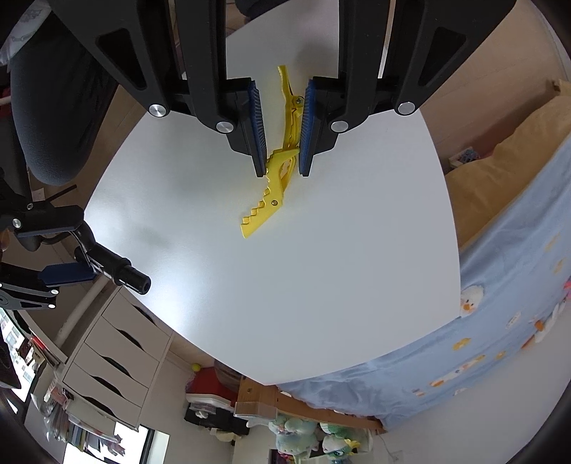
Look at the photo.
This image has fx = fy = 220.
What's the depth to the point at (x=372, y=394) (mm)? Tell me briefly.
It's about 499mm away.

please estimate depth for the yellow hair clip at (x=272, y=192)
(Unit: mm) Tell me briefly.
It's roughly 125mm from the lens.

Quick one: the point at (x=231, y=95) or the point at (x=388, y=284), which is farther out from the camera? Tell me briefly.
The point at (x=388, y=284) is the more distant one.

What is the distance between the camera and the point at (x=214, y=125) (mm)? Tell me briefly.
Maybe 76mm.

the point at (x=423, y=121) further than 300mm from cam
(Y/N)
N.

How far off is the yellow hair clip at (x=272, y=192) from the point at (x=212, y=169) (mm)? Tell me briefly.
~50mm

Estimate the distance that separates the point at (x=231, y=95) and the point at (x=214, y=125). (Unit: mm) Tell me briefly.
It comes to 15mm.

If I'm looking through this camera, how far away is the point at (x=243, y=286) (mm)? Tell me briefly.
Roughly 192mm from the viewpoint.

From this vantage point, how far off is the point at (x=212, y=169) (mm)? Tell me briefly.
Estimated at 143mm.

